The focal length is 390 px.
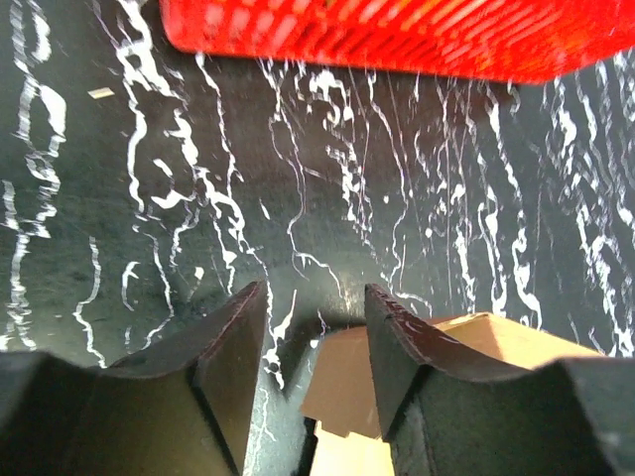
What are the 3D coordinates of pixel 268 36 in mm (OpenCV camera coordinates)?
(-31, -127, 238)

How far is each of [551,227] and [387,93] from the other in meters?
0.229

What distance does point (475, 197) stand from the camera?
357 mm

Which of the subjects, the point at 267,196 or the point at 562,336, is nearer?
the point at 267,196

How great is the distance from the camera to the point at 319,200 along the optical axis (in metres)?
0.282

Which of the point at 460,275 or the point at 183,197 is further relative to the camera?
the point at 460,275

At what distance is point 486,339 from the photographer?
8.26 inches

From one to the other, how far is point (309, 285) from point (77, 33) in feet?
0.683

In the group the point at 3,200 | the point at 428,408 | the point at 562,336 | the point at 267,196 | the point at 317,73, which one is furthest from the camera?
the point at 562,336

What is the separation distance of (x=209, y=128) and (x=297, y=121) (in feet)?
0.213

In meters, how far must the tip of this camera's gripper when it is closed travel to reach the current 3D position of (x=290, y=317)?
0.116

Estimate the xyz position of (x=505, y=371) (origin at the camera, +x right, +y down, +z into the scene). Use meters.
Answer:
(0.033, 0.023, 0.069)

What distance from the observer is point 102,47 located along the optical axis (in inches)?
9.03

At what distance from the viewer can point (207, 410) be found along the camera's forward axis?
2.91 inches

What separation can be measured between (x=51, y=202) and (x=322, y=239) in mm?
165

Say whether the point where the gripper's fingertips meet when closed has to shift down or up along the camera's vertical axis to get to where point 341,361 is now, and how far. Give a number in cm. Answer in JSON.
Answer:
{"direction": "down", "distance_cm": 5.1}

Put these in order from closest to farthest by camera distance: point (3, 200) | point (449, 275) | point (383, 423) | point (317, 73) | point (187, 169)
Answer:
1. point (383, 423)
2. point (3, 200)
3. point (187, 169)
4. point (317, 73)
5. point (449, 275)

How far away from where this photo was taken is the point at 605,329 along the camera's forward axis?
421 mm

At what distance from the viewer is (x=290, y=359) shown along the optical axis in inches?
10.07

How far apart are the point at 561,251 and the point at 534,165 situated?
0.313ft

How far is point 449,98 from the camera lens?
0.360 metres

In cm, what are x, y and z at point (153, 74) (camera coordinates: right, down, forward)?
(-10.4, -10.5, 24.1)

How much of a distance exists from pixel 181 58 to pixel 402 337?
24.0 cm

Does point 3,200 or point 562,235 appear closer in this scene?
point 3,200

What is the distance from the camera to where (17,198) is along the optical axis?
0.200m

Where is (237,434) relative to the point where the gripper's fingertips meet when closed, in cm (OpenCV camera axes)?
(-2.0, 3.2, -4.8)

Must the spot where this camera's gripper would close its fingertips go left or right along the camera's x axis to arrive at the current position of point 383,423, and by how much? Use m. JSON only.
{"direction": "right", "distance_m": 0.020}
